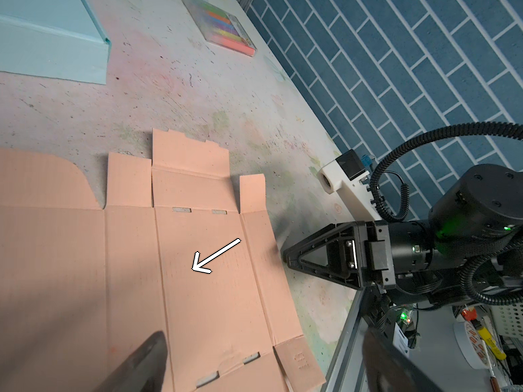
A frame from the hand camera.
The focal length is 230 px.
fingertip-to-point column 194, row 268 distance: 141 mm.
